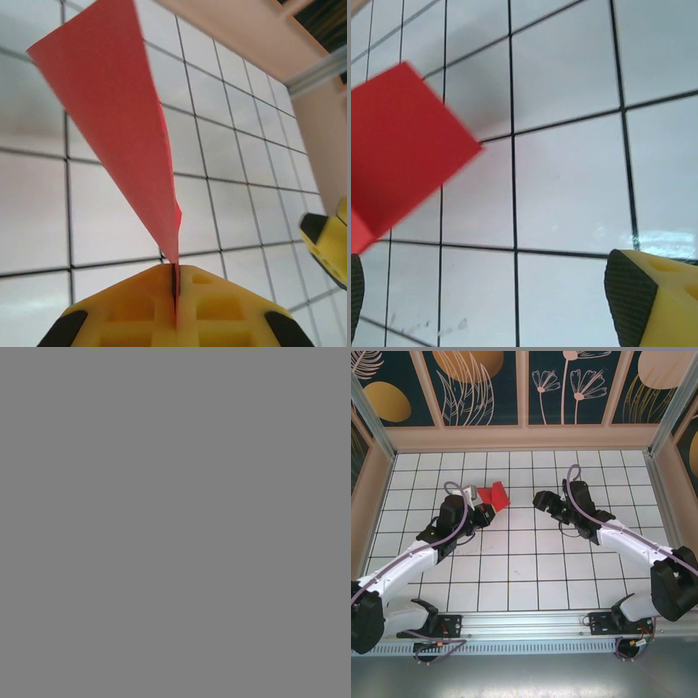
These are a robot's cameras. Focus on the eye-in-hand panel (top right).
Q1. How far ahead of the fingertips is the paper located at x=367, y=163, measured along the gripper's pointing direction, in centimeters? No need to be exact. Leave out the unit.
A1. 12

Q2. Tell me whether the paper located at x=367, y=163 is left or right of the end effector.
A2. left

